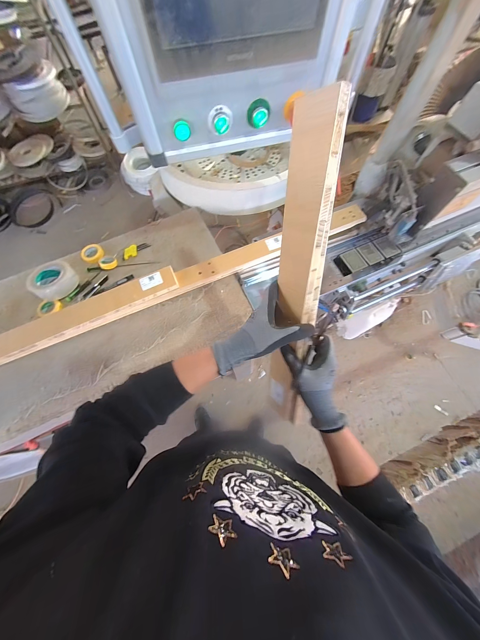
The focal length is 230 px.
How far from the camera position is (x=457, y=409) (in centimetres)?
147.7

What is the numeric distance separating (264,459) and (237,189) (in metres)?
0.807

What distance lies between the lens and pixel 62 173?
2.025m

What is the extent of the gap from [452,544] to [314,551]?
1.791 m

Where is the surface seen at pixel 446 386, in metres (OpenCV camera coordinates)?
(1.409, 0.456, 1.540)

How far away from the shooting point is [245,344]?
0.357 meters

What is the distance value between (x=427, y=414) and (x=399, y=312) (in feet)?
2.290

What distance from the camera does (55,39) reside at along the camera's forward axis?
4.874 feet

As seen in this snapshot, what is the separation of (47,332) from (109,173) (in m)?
2.217

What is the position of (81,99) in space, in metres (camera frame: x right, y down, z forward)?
(-1.200, -1.673, 1.709)

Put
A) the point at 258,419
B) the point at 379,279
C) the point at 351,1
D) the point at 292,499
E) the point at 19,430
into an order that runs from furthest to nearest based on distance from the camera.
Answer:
the point at 258,419, the point at 379,279, the point at 19,430, the point at 351,1, the point at 292,499

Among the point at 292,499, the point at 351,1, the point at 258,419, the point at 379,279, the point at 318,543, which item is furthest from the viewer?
the point at 258,419

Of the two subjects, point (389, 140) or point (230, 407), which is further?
point (230, 407)

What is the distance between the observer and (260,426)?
1.406 m

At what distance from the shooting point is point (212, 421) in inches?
57.15

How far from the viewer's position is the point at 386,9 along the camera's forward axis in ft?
5.212

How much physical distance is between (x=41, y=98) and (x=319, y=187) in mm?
2468

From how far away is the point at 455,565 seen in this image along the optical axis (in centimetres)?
119.7

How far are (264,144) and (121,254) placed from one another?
1.787ft

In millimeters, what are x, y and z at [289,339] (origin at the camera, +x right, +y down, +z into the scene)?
(78, 31, 356)

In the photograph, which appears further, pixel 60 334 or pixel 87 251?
pixel 87 251

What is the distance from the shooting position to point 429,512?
51.20 inches

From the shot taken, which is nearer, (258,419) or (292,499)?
(292,499)
